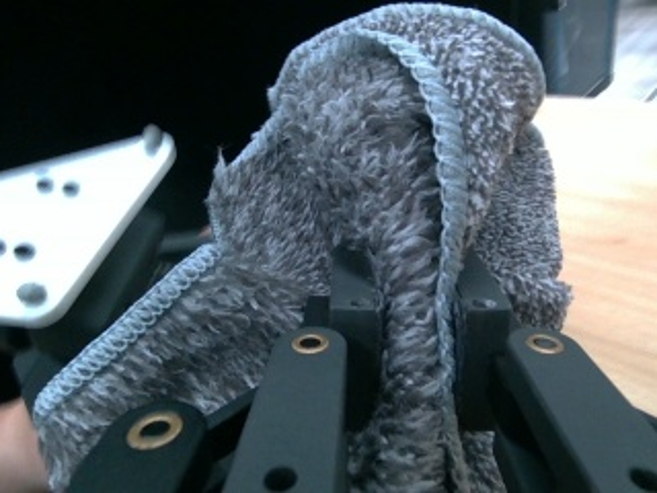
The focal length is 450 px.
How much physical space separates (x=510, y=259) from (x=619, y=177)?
347mm

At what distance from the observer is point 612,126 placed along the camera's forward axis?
0.450 meters

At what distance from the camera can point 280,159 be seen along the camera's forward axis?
0.376ft

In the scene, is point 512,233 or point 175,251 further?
point 175,251

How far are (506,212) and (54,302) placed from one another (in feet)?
0.391

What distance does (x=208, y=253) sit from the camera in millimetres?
115

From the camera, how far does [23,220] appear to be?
0.112 meters

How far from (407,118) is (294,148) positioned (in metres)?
0.029

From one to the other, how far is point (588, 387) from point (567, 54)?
1913mm

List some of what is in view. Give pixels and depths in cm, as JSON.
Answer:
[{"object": "grey cloth", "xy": [393, 206], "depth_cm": 8.8}]

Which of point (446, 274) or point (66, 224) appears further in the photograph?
point (66, 224)

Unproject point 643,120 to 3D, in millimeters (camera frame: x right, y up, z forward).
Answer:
(333, 133, 442)

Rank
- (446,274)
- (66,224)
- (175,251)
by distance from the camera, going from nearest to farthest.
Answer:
(446,274) < (66,224) < (175,251)

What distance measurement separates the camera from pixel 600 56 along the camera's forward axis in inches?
64.24

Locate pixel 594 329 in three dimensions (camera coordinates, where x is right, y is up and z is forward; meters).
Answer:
(0.171, -0.054, 0.273)

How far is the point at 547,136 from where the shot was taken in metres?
0.473

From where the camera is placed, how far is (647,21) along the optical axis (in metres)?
2.246

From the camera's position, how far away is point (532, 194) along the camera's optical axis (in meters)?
0.142
